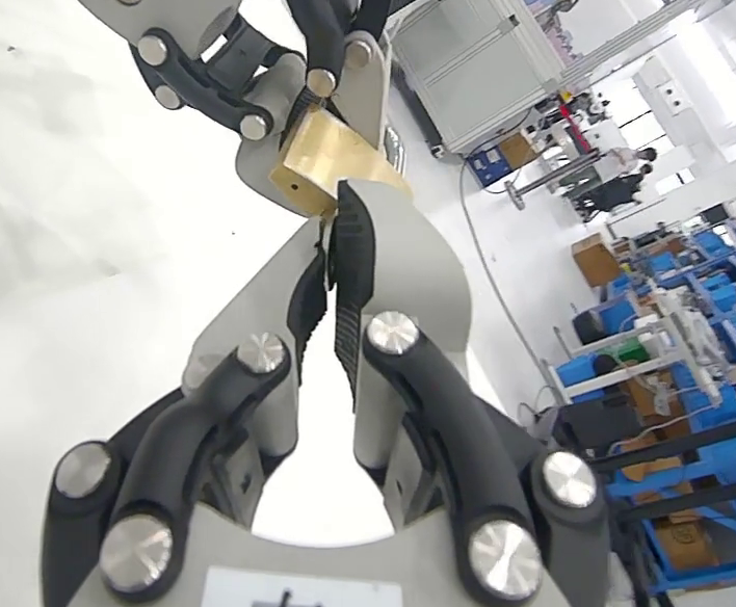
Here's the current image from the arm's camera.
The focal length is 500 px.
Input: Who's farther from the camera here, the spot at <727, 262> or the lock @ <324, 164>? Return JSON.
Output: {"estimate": "spot at <727, 262>"}
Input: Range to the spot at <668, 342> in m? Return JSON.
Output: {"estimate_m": 3.33}
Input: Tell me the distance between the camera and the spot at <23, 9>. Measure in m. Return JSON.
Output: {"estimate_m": 0.23}
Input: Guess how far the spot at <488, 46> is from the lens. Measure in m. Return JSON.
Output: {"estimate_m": 3.01}
